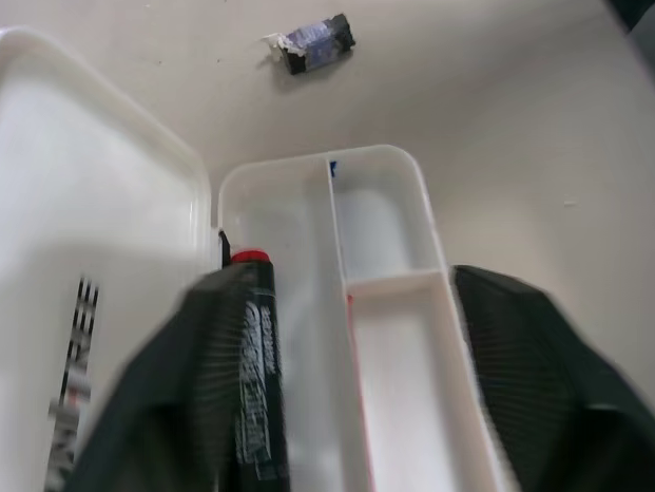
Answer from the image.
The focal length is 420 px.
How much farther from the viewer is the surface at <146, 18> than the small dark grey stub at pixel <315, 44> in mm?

39 mm

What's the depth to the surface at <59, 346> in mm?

106 mm

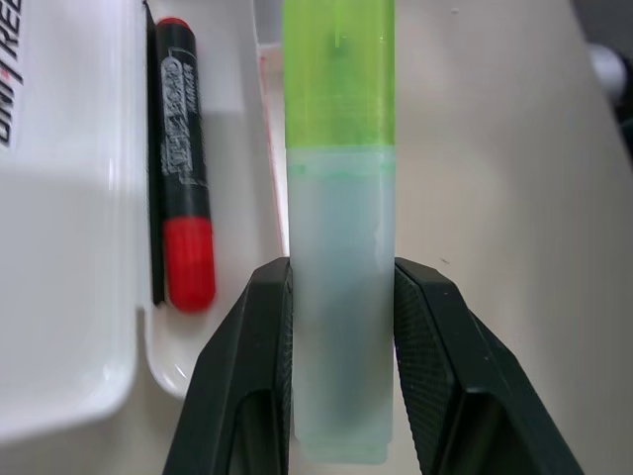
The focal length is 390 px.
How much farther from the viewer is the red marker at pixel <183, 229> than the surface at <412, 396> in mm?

58 mm

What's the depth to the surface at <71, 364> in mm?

104 mm

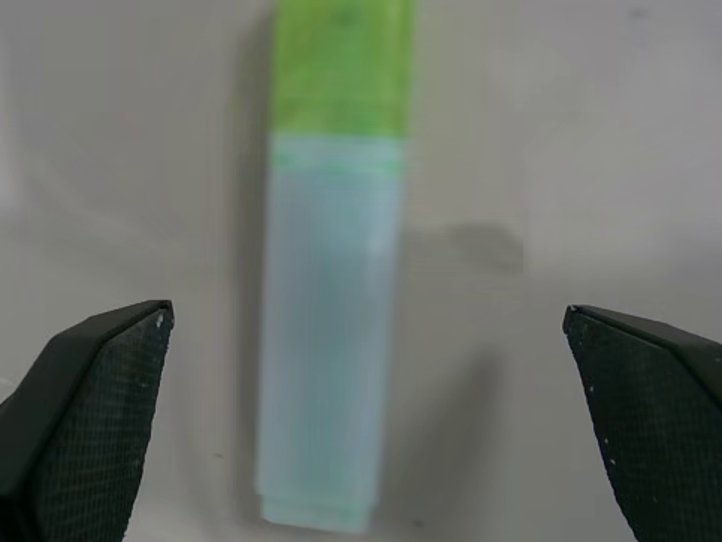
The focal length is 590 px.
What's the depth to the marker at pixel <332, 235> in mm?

107 mm

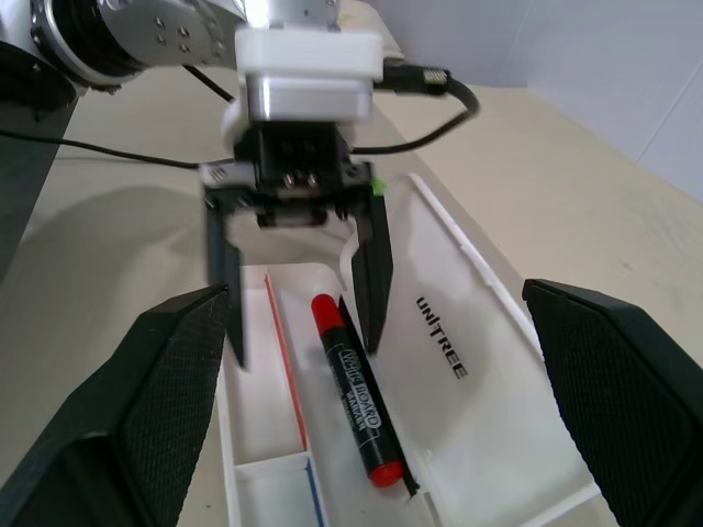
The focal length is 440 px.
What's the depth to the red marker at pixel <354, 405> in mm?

238 mm

